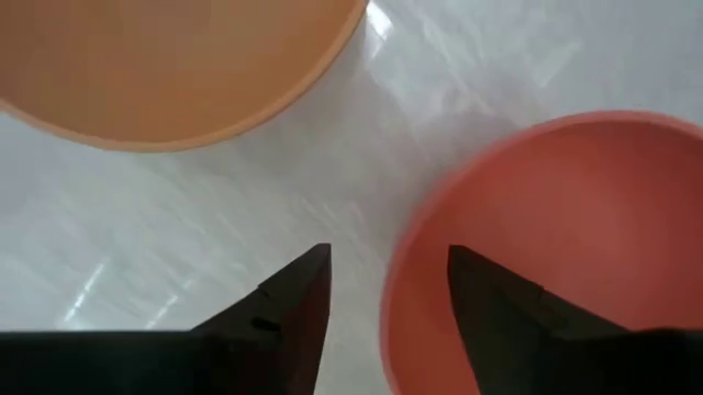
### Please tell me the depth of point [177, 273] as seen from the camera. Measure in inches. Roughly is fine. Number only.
9

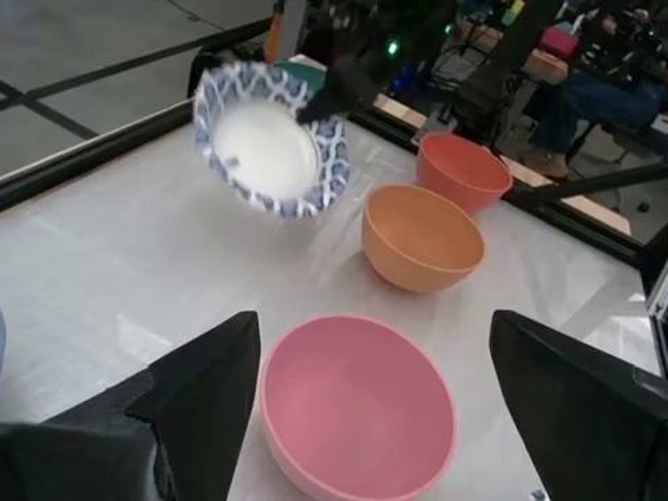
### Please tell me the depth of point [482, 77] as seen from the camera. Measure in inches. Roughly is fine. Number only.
27

